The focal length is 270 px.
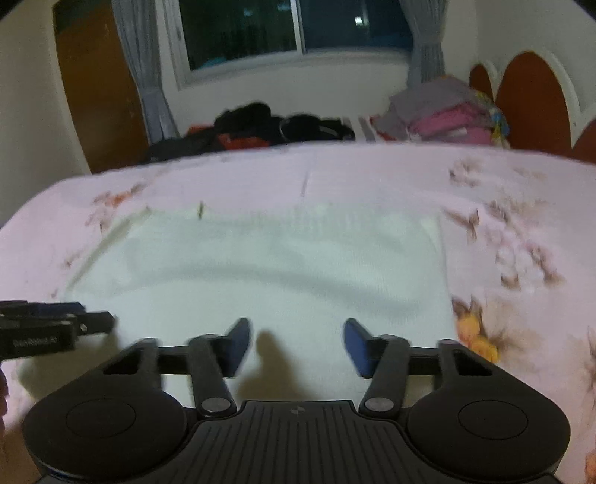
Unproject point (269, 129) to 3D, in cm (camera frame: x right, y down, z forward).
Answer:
(-12.7, -57.4, 116.3)

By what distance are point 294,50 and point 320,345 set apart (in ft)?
6.158

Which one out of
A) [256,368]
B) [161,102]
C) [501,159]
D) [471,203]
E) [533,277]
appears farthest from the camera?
[161,102]

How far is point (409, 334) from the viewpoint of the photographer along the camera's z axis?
0.555ft

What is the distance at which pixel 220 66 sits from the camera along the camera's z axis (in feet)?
4.918

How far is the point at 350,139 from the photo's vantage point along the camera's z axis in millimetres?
1214

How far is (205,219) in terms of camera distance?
0.309m

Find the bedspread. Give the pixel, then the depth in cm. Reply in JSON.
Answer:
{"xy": [522, 242], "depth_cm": 22.6}

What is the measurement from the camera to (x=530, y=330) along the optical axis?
0.509 ft

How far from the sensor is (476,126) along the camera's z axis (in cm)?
95.0

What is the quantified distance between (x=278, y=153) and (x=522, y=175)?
42.1cm

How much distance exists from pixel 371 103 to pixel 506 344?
1.801 metres

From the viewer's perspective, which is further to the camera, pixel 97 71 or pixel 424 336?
pixel 97 71

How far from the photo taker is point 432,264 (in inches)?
8.44

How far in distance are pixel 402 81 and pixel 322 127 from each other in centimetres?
88.2

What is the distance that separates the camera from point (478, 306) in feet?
0.606

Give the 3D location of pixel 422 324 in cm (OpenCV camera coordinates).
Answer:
(8.6, 4.7, 17.3)
